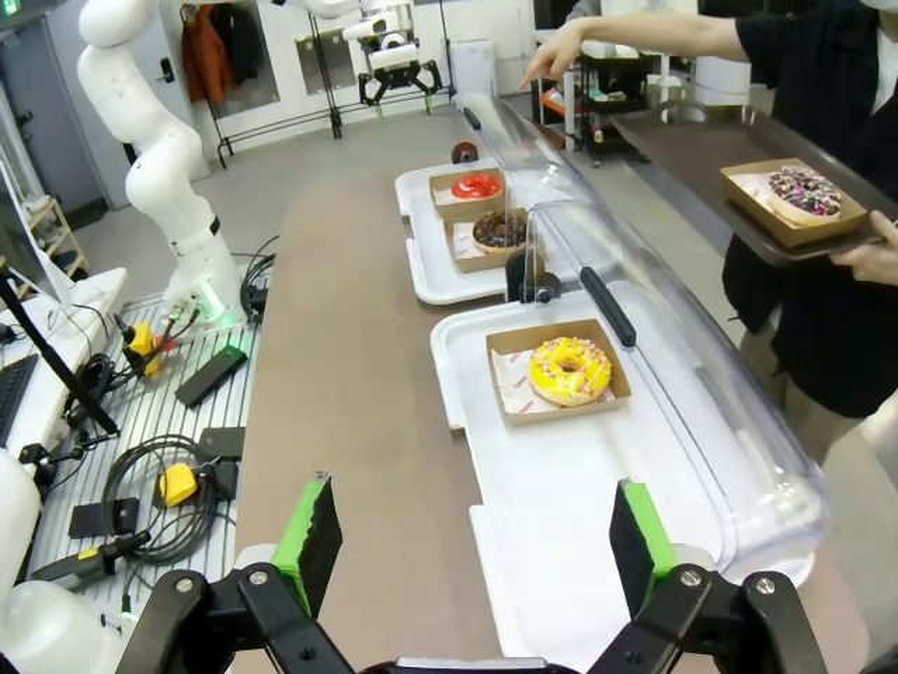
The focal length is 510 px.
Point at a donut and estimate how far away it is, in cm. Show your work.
Position in the image: (568, 368)
Edge pixels: (529, 372), (611, 372)
Apparent size = 611 - 529 = 82 px
Real size ~ 9.2 cm
Distance from the camera = focal length * real size / apparent size = 510 * 9.2 / 82 = 57.2 cm
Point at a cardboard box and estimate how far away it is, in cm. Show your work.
Position in the image: (519, 340)
Edge pixels: (494, 382), (619, 360)
Apparent size = sqrt((619 - 494)**2 + (382 - 360)**2) = 127 px
Real size ~ 14.7 cm
Distance from the camera = focal length * real size / apparent size = 510 * 14.7 / 127 = 59.0 cm
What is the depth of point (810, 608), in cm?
34.8
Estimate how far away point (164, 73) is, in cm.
293.2
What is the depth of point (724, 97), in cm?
261.0
